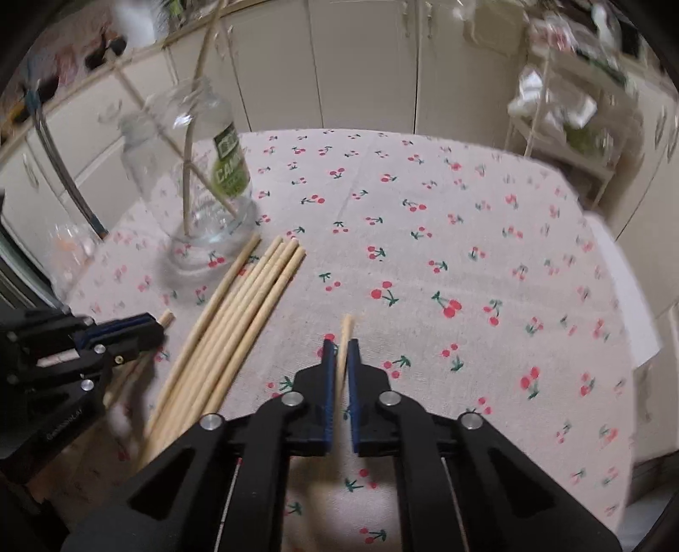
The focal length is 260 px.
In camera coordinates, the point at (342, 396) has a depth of 11.8 centimeters.
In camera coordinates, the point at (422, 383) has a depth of 11.7 centimeters.
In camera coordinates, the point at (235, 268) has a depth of 16.4 centimeters.
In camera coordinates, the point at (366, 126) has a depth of 89.3 centimeters.
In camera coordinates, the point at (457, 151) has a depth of 22.6 centimeters.
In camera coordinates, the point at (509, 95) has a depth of 55.1 centimeters.
